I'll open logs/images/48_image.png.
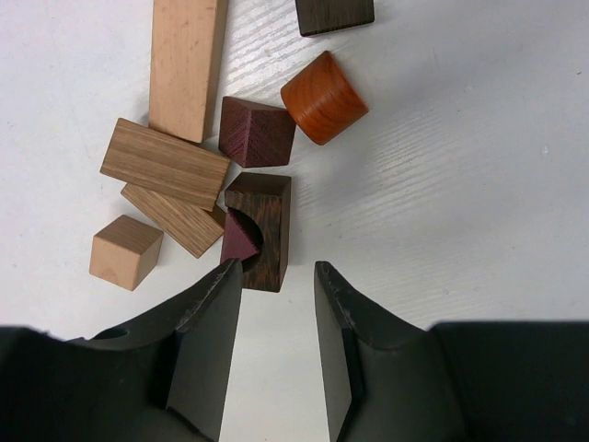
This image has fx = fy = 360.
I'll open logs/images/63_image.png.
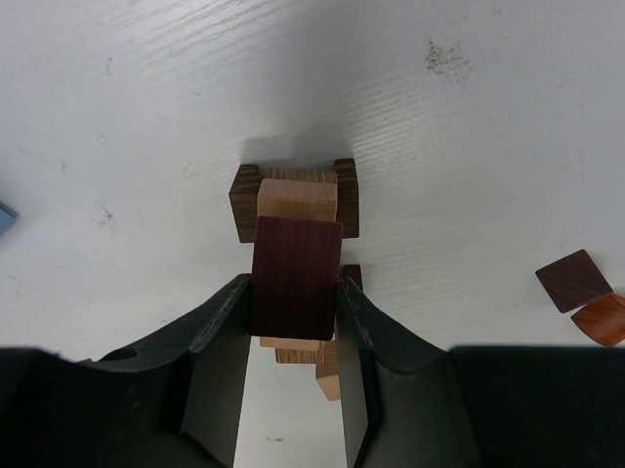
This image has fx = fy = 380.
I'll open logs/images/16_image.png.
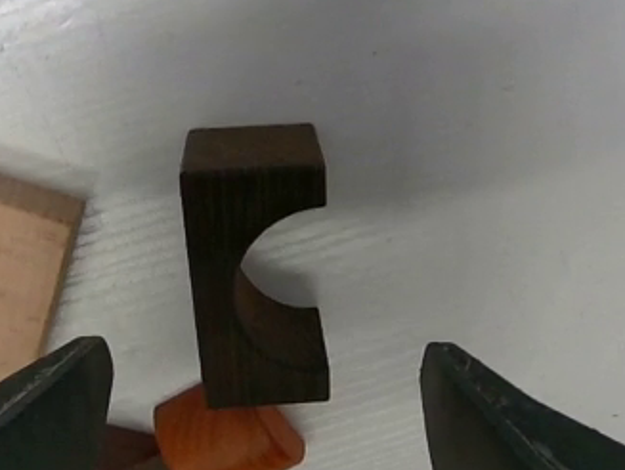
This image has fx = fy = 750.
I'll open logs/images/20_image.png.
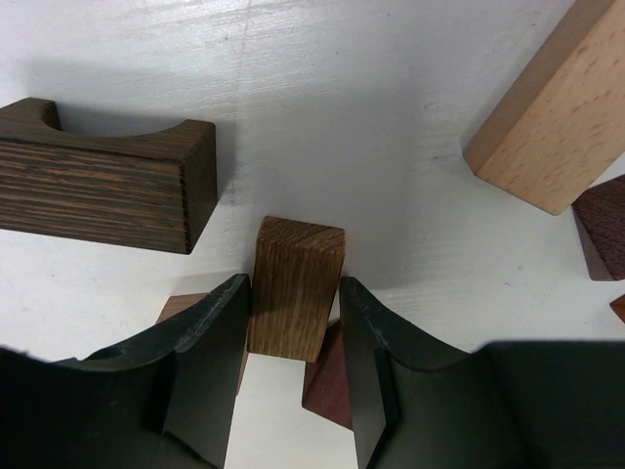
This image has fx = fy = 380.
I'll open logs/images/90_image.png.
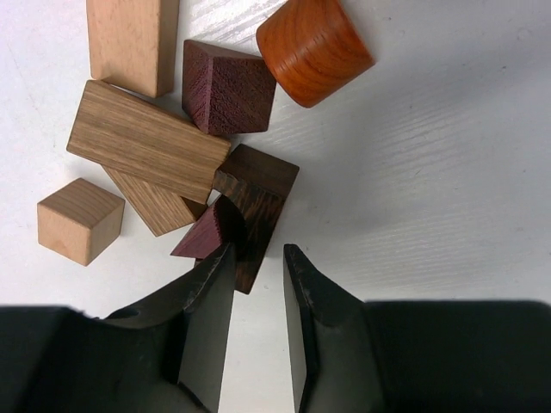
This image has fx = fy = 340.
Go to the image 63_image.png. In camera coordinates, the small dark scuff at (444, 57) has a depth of 16.5 centimetres.
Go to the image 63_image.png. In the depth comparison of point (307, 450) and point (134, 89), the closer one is point (134, 89).
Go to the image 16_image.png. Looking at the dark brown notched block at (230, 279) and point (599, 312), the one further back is point (599, 312).
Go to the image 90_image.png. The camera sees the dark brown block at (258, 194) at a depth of 13.5 centimetres.
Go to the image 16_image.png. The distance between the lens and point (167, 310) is 19.5 centimetres.
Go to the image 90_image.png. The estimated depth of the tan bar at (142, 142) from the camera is 13.9 centimetres.
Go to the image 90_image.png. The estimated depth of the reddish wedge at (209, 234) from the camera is 15.2 centimetres.
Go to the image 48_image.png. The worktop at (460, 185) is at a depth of 18.9 centimetres.
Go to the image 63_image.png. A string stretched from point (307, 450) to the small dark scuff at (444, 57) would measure 37.3 centimetres.
